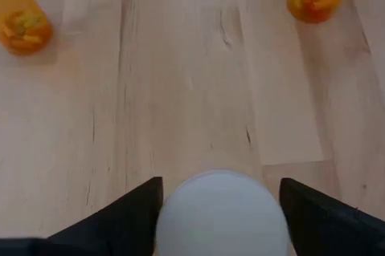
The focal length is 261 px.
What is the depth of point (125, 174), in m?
0.16
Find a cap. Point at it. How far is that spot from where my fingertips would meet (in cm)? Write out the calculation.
Where the fingertips would meet: at (226, 191), depth ~ 11.0 cm
Cap: at (223, 229), depth ~ 8.7 cm
Ahead = object depth - fingertip depth = 8.7 - 11.0 = -2.3 cm
Right of the fingertips ~ -0.3 cm
Down from the fingertips ~ 0.9 cm
Straight-line distance = sqrt(ahead**2 + right**2 + down**2) = sqrt((-2.3)**2 + (-0.3)**2 + 0.9**2) = 2.5 cm
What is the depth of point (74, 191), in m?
0.16
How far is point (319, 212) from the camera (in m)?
0.08
